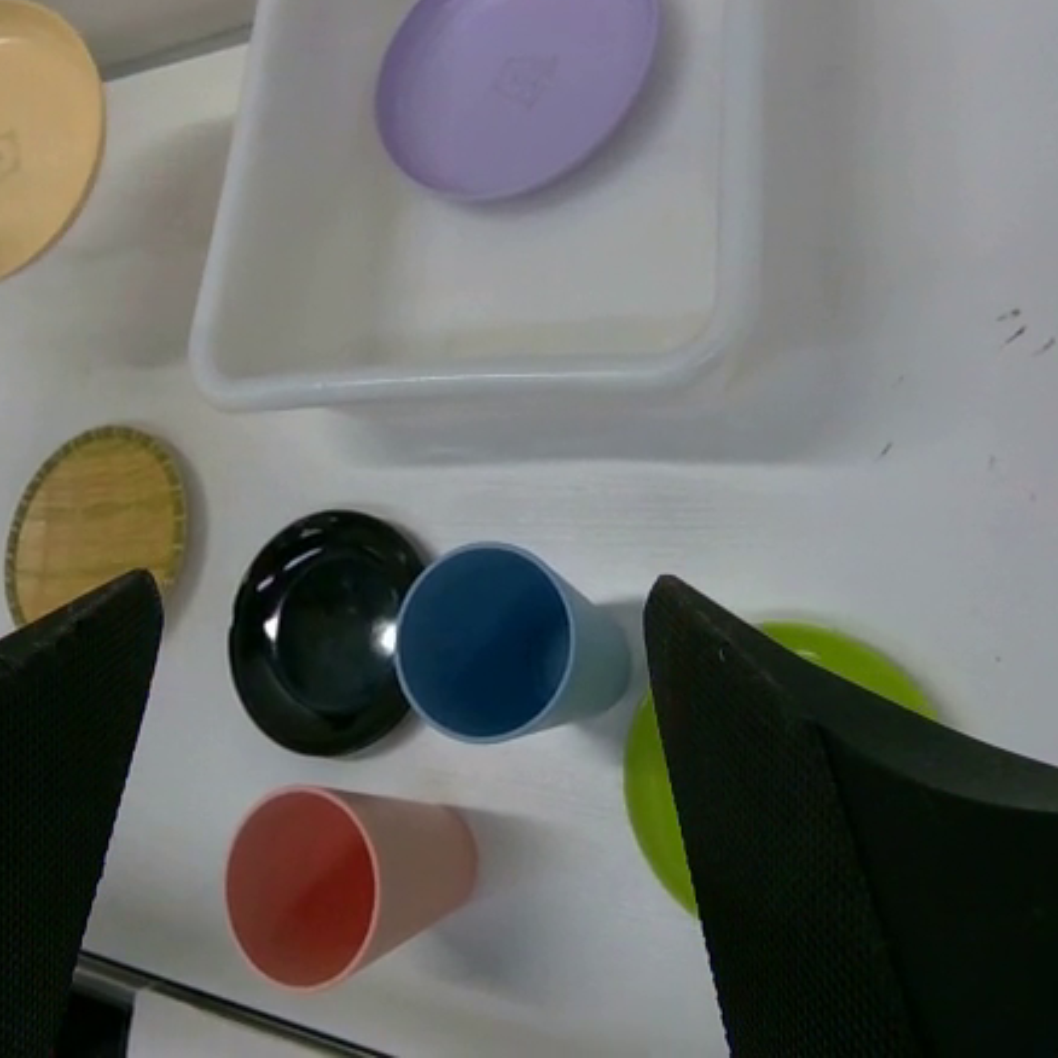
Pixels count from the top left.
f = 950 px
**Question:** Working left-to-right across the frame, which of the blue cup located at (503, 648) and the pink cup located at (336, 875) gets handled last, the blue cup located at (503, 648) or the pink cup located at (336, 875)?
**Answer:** the blue cup

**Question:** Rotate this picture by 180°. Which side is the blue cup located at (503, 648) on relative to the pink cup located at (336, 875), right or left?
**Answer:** left

